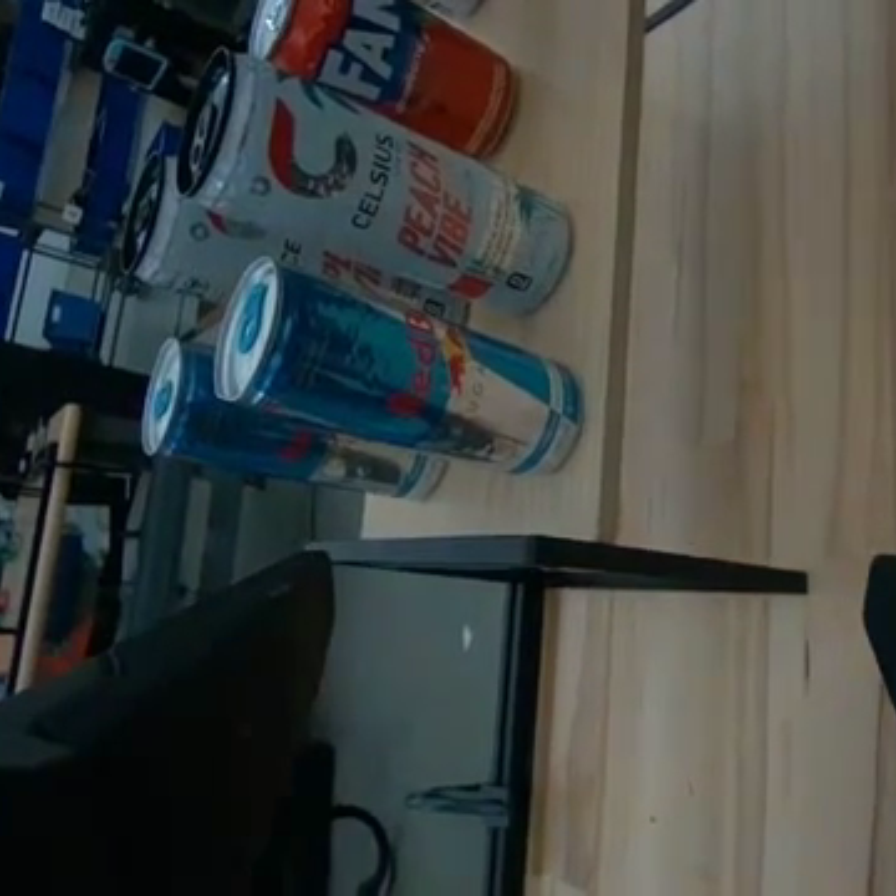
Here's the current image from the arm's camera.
* **the white can near (294, 163) position wrt fingertips:** 9.4 cm left, 5.6 cm up, 19.6 cm forward
* **the red can near (372, 48) L/R:** left
